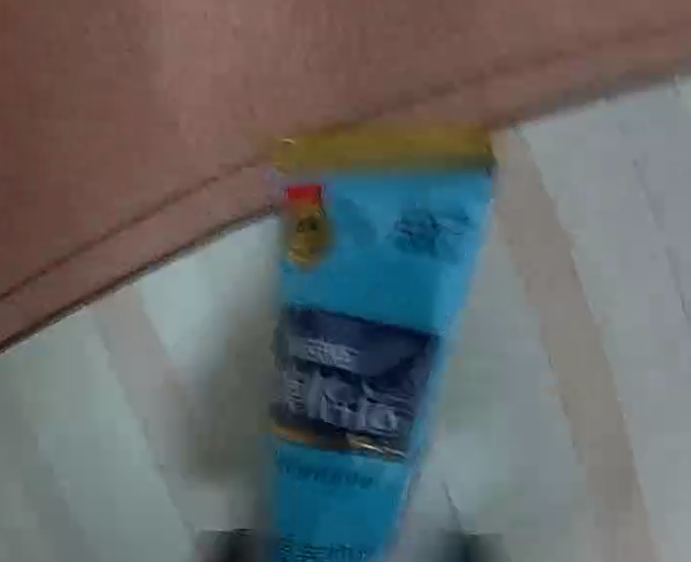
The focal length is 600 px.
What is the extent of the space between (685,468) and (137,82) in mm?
149

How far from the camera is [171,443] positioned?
0.126 meters

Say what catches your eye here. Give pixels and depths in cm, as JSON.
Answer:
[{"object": "long light-blue snack packet", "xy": [343, 435], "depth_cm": 9.7}]

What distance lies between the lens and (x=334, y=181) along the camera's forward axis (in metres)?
0.103

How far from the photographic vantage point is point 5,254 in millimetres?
129

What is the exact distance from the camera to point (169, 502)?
127mm

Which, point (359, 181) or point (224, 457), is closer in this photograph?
point (359, 181)

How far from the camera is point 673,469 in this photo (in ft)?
0.379

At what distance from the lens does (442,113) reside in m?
0.119

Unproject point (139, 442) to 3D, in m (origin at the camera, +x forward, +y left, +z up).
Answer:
(0.127, 0.047, -0.035)

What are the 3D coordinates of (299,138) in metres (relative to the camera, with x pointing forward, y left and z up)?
(0.120, 0.009, 0.029)

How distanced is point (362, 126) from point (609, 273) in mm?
58

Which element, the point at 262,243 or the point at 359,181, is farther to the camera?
the point at 262,243

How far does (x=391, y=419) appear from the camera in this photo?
3.80 inches

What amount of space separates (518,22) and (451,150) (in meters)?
0.041

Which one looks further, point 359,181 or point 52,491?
point 52,491

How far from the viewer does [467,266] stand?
0.098 m

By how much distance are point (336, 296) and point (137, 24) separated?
8.1 centimetres
